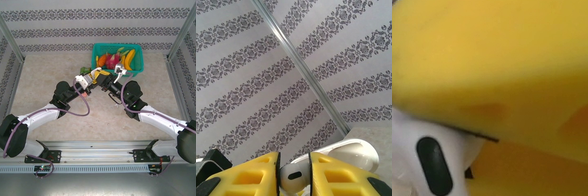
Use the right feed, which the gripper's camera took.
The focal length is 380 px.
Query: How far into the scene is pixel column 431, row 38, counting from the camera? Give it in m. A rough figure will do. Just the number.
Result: 0.04
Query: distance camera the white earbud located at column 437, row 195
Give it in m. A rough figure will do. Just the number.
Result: 0.05
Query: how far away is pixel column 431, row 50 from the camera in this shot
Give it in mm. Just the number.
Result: 44
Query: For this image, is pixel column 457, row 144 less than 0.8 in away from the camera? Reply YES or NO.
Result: NO
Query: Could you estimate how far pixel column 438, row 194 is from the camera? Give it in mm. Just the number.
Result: 46
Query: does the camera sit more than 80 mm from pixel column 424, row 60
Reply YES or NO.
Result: NO
